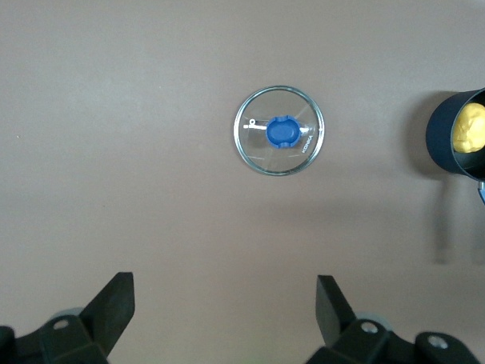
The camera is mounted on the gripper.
Prompt: In the wrist cam, what up/down offset separates the end effector's pointing axis from the blue lid knob?
Response: Approximately 106 millimetres up.

Prompt: From the jaws, how far left or right is the blue lid knob?
Response: Should be 77 millimetres right.

Prompt: What advance is still needed to bring the fingertips level with the blue lid knob?
Response: That'd be 399 millimetres.

